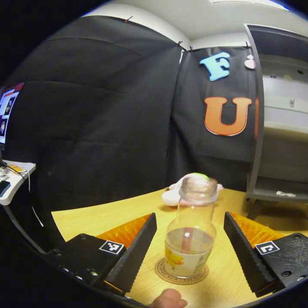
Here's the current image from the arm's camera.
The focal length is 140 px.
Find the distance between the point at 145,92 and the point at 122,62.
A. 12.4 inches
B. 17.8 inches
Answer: A
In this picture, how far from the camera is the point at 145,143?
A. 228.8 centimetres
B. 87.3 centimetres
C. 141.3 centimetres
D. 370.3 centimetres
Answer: B
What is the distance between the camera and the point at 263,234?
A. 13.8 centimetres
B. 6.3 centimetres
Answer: B
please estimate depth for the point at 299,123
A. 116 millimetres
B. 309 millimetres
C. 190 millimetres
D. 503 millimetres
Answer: B
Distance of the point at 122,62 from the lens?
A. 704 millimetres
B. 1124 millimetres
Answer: A
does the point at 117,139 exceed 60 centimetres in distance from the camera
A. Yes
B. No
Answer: A
